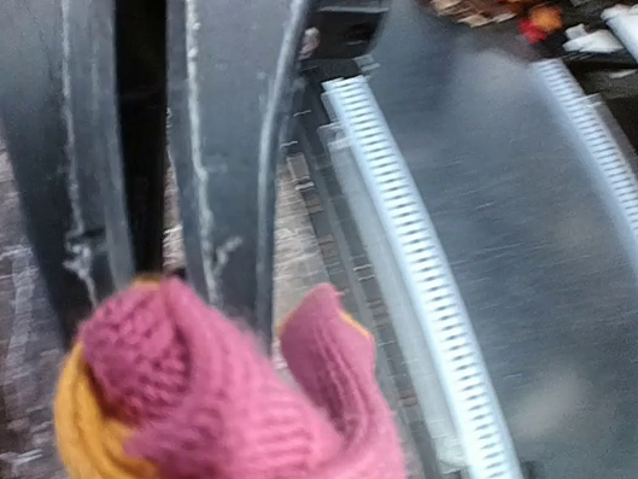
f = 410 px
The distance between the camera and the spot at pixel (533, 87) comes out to 56.2 cm.
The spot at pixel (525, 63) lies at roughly 58.2 cm from the camera.
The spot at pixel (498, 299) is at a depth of 42.2 cm.
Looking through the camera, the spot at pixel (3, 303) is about 37.2 cm away.
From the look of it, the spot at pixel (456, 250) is 44.0 cm from the camera.
